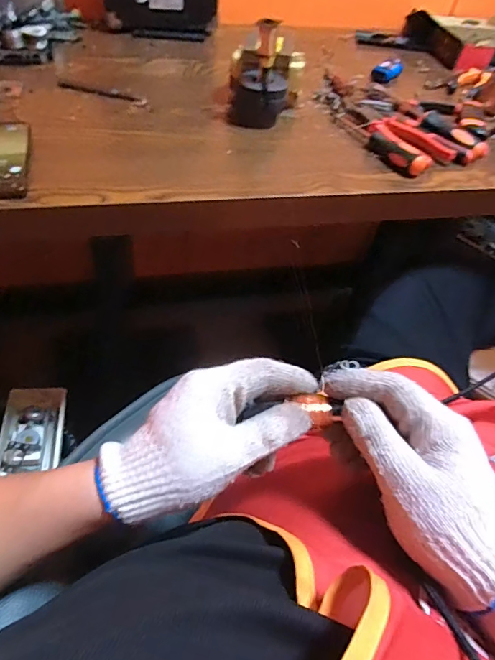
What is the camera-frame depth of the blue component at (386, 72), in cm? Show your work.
Edges: (370, 80), (403, 65)
Real span across the view ≈ 6.3 cm
Span in pixels = √((403 - 370)² + (80 - 65)²) = 36 px
Focal length ≈ 440 px
Distance = focal length × real span / span in pixels = 440 × 6.3 / 36 = 77.0 cm
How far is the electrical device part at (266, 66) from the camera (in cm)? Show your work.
Edges: (278, 19), (251, 128)
Real span across the view ≈ 15.4 cm
Span in pixels = √((278 - 251)² + (128 - 19)²) = 112 px
Distance = focal length × real span / span in pixels = 440 × 15.4 / 112 = 60.5 cm
